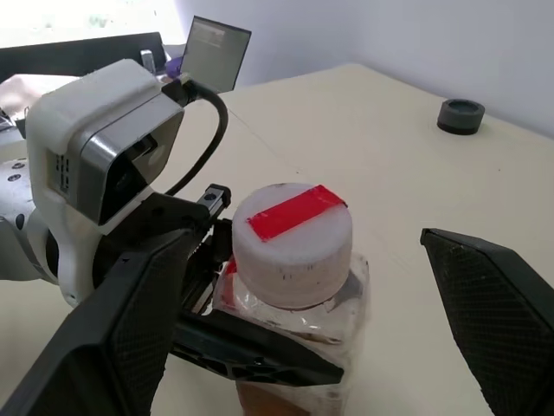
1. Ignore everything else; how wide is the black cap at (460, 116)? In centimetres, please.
6.1 centimetres
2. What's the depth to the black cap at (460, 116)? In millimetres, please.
529 millimetres
